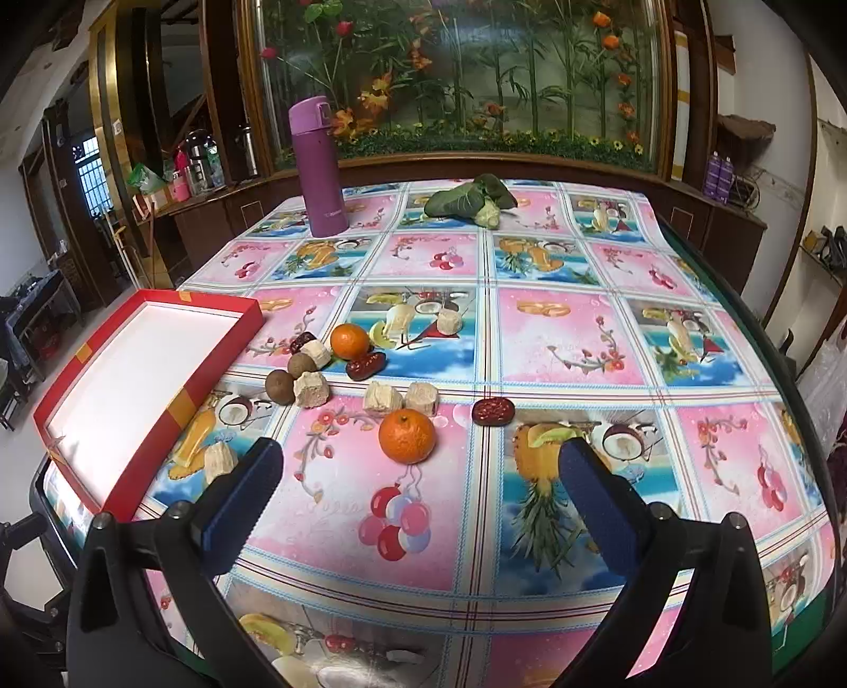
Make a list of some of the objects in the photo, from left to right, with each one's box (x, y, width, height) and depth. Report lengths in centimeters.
1. beige dried root cube: [204, 441, 33, 44]; 17.1 cm
2. purple thermos bottle: [289, 96, 59, 141]; 38.4 cm
3. beige dried root cube: [294, 372, 36, 36]; 22.0 cm
4. beige dried root cube: [300, 339, 32, 30]; 24.9 cm
5. dried red date: [346, 351, 41, 30]; 24.1 cm
6. beige dried root cube: [363, 381, 40, 34]; 20.4 cm
7. beige dried root cube: [405, 382, 33, 35]; 21.3 cm
8. beige dried root cube: [436, 308, 27, 28]; 27.1 cm
9. dried red date: [472, 397, 44, 30]; 20.0 cm

